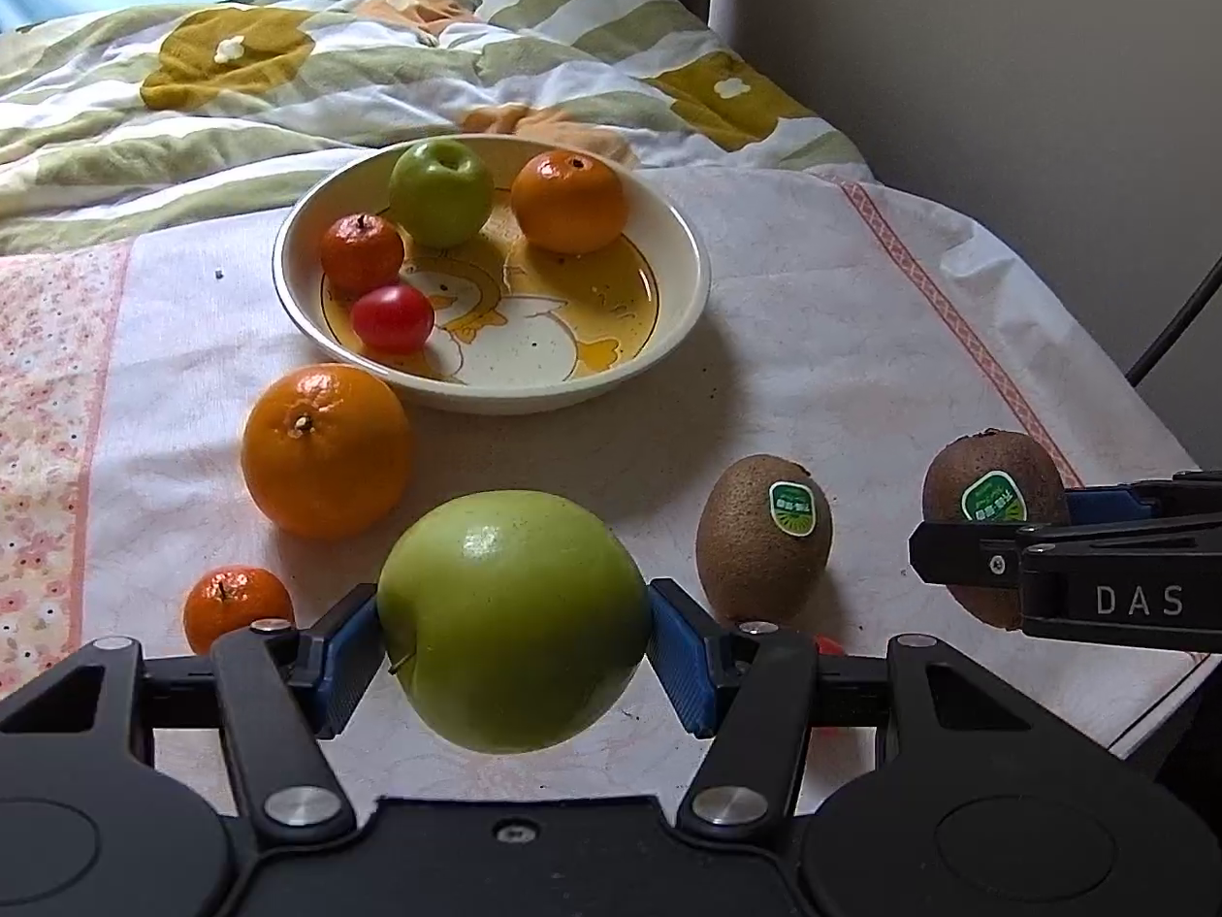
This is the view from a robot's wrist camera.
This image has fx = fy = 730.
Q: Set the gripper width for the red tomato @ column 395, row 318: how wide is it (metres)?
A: Just about 0.035 m.
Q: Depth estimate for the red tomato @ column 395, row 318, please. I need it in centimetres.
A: 29.0 cm or so.
